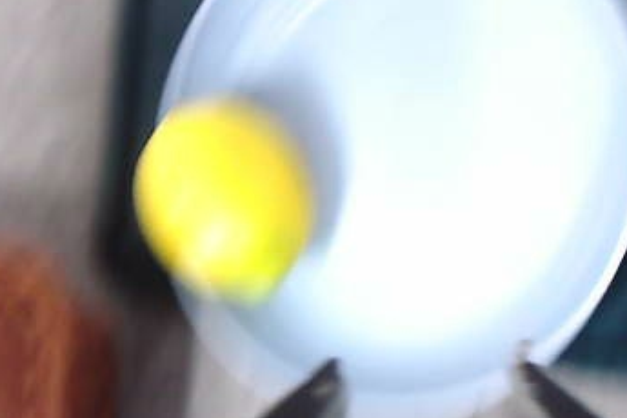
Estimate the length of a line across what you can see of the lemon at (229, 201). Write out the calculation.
Physical span ≈ 6.8 cm
Endpoints: (153, 136), (296, 259)
Apparent span = sqrt((296 - 153)^2 + (259 - 136)^2) = 189 px
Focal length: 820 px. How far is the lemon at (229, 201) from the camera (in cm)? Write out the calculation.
Depth = focal length * physical span / apparent span = 820 * 6.8 / 189 = 29.5 cm
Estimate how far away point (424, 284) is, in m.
0.307
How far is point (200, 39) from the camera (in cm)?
32.2
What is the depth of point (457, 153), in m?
0.300
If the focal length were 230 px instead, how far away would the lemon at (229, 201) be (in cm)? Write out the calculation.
Depth = focal length * physical span / apparent span = 230 * 6.8 / 189 = 8.3 cm
